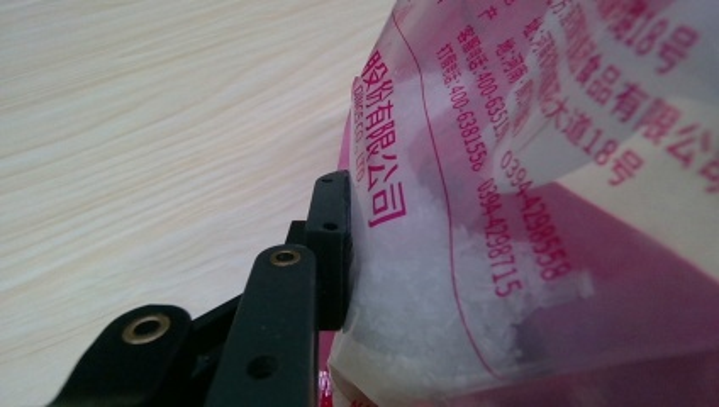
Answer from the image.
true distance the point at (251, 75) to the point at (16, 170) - 12.6cm.
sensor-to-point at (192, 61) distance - 22.6cm.
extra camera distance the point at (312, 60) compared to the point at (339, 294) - 15.4cm.
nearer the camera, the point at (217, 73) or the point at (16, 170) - The point at (16, 170).
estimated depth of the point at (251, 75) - 22.1cm.
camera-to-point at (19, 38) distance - 23.3cm.
